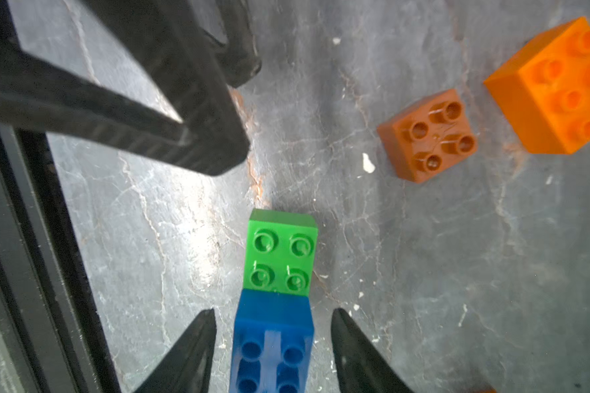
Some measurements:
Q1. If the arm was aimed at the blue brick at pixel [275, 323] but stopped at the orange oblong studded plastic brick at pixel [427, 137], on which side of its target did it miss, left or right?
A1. right

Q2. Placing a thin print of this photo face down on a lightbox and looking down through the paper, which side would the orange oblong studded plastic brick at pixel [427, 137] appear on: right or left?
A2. left

